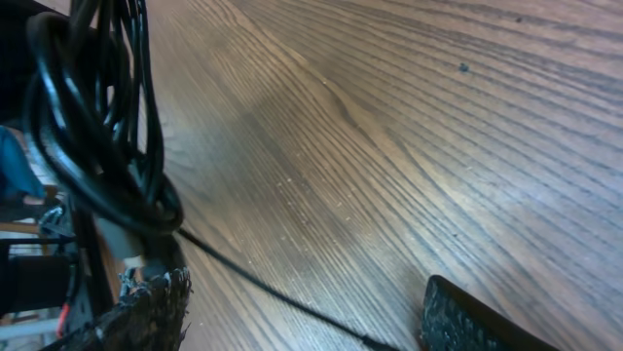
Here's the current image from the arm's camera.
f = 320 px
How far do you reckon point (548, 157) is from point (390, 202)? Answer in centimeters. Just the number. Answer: 9.2
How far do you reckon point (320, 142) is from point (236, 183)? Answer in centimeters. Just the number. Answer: 9.9
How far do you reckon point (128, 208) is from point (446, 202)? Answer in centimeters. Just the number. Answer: 17.2
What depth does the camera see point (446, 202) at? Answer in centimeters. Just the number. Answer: 19.6
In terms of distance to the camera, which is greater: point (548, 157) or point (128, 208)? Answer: point (548, 157)
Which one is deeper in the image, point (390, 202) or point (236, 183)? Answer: point (236, 183)
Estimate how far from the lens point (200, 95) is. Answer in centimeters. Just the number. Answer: 36.9
